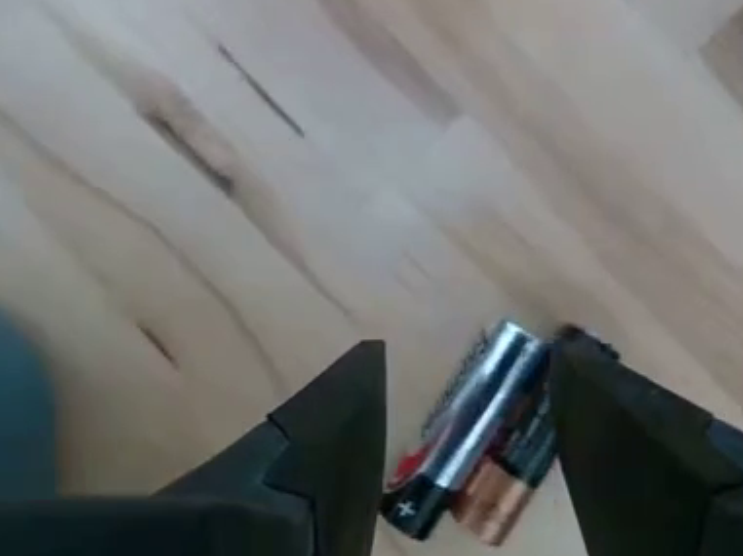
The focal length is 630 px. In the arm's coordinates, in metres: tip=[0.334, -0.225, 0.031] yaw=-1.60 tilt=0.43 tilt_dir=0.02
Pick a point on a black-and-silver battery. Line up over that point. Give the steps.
Black-and-silver battery: at (496, 381)
Spot straight below the gripper: (457, 352)
Offset right in the picture ≈ 0.008 m
Offset up in the picture ≈ -0.006 m
Picture right, in the arm's axes = (cos(yaw), sin(yaw)) = (cos(-1.60), sin(-1.60)) = (-0.029, -1.000)
Picture up, in the arm's axes = (-sin(yaw), cos(yaw)) = (1.000, -0.029)
Move = offset right × picture right + offset up × picture up = 0.008 × (-0.029, -1.000) + (-0.006) × (1.000, -0.029) = (-0.006, -0.008) m
Target = tip + move = (0.334, -0.225) + (-0.006, -0.008) = (0.328, -0.233) m
Length of the move = √((-0.006)² + (-0.008)²) = 0.010 m
Lined up already (within 0.02 m)? 0.010 < 0.02, so yes
